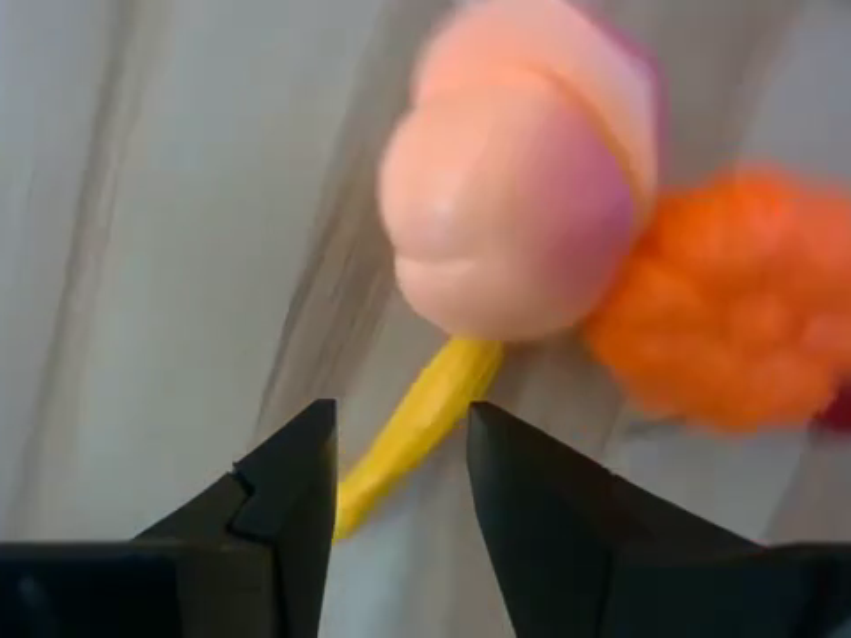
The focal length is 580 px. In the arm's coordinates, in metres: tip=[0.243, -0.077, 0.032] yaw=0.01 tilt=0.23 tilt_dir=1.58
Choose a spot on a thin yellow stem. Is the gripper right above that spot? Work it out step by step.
Thin yellow stem: pixel (410, 435)
Going straight down, the gripper lands at: (392, 387)
Offset right in the image ≈ 0.004 m
Offset up in the image ≈ -0.009 m
Image right, in the arm's axes = (cos(yaw), sin(yaw)) = (cos(0.01), sin(0.01)) = (1.000, 0.010)
Image up, in the arm's axes = (-sin(yaw), cos(yaw)) = (-0.010, 1.000)
Move = offset right · image right + offset up · image up = 0.004 · (1.000, 0.010) + (-0.009) · (-0.010, 1.000) = (0.004, -0.009) m
Target = tip + move = (0.243, -0.077) + (0.004, -0.009) = (0.247, -0.086) m
Length of the move = √(0.004² + (-0.009)²) = 0.010 m
Lined up (within 0.02 m)? 0.010 < 0.02, so yes
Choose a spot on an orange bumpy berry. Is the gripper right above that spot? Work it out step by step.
Orange bumpy berry: pixel (745, 303)
Going straight down, the gripper lands at: (392, 387)
Offset right in the image ≈ 0.058 m
Offset up in the image ≈ 0.024 m
Image right, in the arm's axes = (cos(yaw), sin(yaw)) = (cos(0.01), sin(0.01)) = (1.000, 0.010)
Image up, in the arm's axes = (-sin(yaw), cos(yaw)) = (-0.010, 1.000)
Move = offset right · image right + offset up · image up = 0.058 · (1.000, 0.010) + 0.024 · (-0.010, 1.000) = (0.058, 0.025) m
Target = tip + move = (0.243, -0.077) + (0.058, 0.025) = (0.301, -0.052) m
Length of the move = √(0.058² + 0.025²) = 0.063 m
Lined up (within 0.02 m)? 0.063 ≥ 0.02, so no
